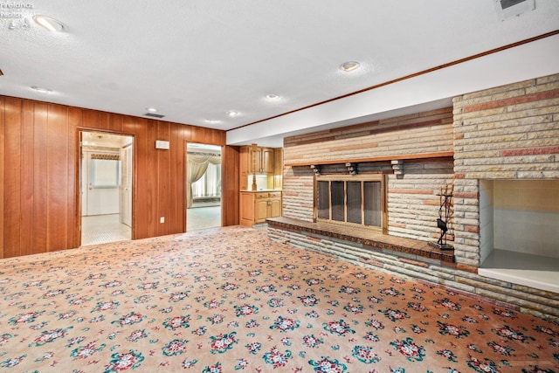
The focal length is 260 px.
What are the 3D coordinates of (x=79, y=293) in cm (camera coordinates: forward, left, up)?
(269, 210, -112)

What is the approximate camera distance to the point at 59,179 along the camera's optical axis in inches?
167

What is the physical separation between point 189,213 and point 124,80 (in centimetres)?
608

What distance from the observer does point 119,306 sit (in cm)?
241

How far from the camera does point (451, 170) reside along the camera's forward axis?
10.3 feet

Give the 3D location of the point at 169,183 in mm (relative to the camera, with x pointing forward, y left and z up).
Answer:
(5461, 2338, 75)

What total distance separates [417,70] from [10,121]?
5.68 m

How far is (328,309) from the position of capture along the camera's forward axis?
2.36 meters

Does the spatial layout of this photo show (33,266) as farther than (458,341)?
Yes

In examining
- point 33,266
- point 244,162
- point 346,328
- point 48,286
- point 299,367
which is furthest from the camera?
point 244,162

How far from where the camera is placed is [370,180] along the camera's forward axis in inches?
156

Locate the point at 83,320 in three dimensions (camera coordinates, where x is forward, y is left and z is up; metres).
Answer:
(2.18, 1.67, -1.14)

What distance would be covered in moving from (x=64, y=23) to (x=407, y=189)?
159 inches

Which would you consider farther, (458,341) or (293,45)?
(293,45)

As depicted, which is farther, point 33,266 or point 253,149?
point 253,149

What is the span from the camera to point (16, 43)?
2336 mm

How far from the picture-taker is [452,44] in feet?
7.74

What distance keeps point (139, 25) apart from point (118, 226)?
5751mm

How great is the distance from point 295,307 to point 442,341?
45.8 inches

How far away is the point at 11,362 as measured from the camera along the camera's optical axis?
1668 mm

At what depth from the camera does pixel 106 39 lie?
7.46ft

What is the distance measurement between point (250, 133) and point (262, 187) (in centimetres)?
217

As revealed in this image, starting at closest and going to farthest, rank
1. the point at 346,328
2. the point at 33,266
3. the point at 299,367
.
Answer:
the point at 299,367 < the point at 346,328 < the point at 33,266
